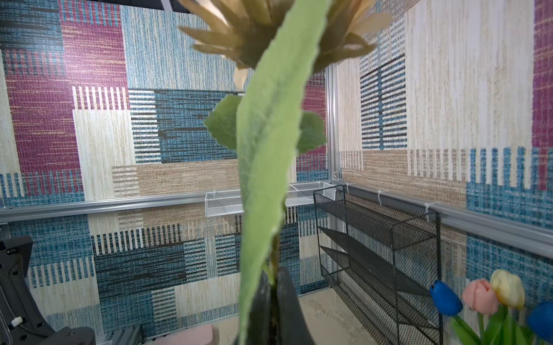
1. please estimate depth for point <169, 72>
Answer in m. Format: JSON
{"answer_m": 0.605}
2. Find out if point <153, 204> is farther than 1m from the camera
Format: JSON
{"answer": false}
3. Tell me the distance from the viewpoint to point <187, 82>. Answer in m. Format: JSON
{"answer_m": 0.621}
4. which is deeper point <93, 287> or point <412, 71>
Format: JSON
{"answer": "point <93, 287>"}
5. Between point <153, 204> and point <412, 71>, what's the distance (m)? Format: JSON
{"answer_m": 0.776}
